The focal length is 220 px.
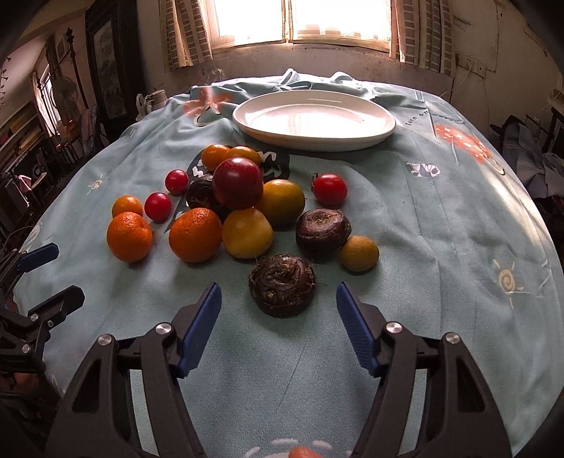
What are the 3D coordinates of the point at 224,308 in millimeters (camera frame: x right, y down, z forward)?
(-37, 53, 137)

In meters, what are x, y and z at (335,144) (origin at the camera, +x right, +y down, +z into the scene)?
(0.062, -0.095, 0.221)

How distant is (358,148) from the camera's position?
237mm

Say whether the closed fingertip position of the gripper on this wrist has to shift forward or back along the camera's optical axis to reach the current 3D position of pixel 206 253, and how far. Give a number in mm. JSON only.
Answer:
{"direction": "forward", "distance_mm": 24}

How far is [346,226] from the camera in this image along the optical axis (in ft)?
0.48

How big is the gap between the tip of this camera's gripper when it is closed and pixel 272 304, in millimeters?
11

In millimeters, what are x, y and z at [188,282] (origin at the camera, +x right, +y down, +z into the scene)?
(-70, 40, 153)

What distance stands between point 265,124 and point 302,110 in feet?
0.30

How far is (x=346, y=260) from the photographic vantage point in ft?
0.47

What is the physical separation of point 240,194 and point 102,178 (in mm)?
348

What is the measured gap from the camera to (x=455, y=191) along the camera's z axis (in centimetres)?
18.6

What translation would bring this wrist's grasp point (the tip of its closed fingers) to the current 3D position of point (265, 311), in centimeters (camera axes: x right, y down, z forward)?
(-1.0, 1.6, 0.2)

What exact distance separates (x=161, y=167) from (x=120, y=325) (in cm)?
23.5

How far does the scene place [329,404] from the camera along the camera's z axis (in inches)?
3.38

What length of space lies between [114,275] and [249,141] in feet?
0.76

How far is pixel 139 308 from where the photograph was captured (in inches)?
5.40

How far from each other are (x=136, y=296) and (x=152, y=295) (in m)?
0.02

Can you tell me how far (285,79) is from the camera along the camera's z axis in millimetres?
542

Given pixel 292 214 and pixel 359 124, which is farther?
pixel 359 124

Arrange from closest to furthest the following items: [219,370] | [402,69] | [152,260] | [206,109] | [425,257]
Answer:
[219,370] → [425,257] → [152,260] → [206,109] → [402,69]

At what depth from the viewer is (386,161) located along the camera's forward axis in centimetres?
23.8

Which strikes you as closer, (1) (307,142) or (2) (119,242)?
(2) (119,242)

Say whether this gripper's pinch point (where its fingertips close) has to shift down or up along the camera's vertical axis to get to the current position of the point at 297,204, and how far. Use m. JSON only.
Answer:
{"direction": "up", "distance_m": 0.056}

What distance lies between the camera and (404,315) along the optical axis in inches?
4.40

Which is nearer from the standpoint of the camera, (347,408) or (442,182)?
(347,408)

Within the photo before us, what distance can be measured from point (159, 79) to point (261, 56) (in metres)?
0.81

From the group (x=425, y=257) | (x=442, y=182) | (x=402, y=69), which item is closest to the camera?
(x=425, y=257)
